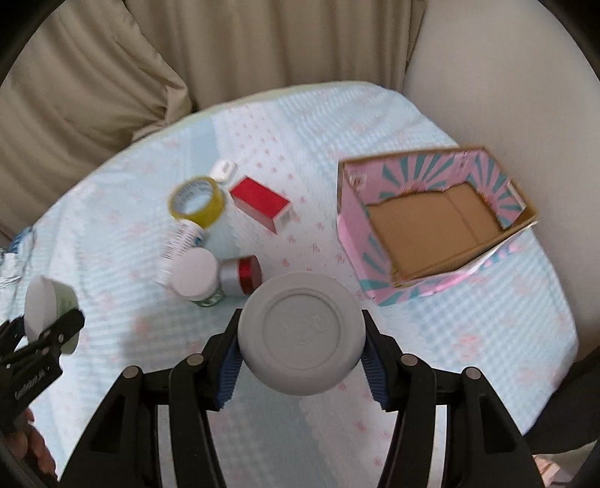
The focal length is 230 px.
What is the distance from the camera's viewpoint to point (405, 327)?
25.4 cm

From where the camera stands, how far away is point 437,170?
30.0 centimetres

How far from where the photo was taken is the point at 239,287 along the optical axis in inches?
10.21

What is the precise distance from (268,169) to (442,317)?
363 mm

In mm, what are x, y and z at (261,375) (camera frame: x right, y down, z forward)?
(-17, 54, 92)

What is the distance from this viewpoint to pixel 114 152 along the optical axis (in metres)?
0.56

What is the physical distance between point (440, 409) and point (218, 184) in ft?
1.59

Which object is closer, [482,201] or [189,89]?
[482,201]

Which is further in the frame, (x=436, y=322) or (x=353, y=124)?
(x=353, y=124)

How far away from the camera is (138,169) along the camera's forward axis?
43.0cm

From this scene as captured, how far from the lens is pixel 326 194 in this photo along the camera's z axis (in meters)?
0.35

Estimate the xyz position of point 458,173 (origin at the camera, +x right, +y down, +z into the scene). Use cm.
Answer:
(27.8, -14.2, 31.5)

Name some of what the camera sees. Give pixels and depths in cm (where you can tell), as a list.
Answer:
- white-capped bottle [197, 276]: 25.1 cm
- white tube [180, 244]: 28.2 cm
- yellow tape roll [197, 202]
- red box [260, 204]: 31.4 cm
- grey round container [302, 333]: 9.8 cm
- bed cover [468, 338]: 22.9 cm

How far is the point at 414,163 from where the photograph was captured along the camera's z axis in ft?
0.92

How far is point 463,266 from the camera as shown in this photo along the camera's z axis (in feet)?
0.68

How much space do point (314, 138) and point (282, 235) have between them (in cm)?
23.5

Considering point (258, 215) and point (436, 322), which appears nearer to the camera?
point (436, 322)

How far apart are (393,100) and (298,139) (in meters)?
0.34
